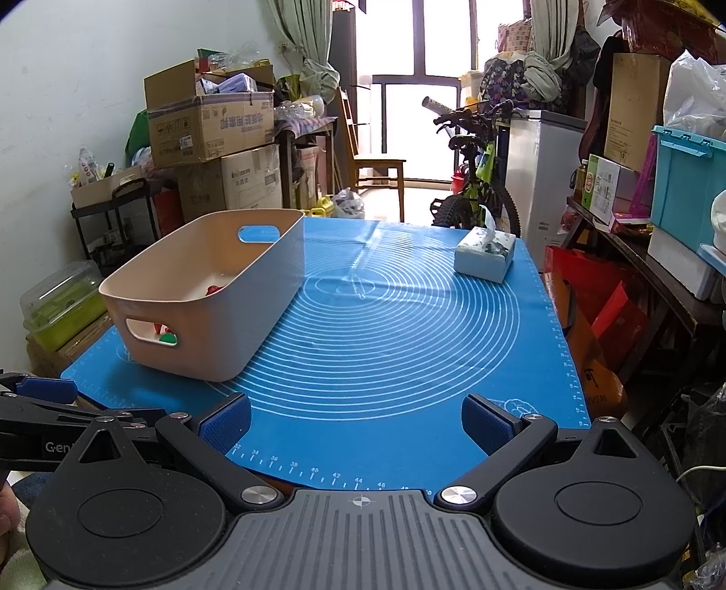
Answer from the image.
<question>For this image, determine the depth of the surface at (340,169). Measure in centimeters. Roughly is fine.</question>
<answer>Close to 207 cm.</answer>
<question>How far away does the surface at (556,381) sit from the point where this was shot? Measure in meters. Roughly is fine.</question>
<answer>I'd estimate 0.34 m.</answer>
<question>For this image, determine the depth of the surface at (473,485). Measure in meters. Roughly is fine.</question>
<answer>Depth: 0.06 m.</answer>
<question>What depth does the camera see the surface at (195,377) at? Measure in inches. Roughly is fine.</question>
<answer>Looks like 14 in.</answer>
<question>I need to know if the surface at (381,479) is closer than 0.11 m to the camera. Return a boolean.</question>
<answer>False</answer>
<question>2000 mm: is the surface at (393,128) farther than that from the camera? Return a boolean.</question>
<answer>True</answer>
